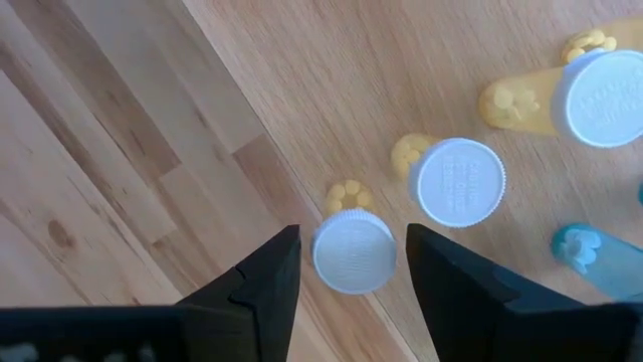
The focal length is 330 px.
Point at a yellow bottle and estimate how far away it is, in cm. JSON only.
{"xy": [353, 251], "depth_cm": 10.0}
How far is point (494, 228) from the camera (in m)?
0.16
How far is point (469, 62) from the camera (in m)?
0.14
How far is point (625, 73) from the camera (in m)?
0.09
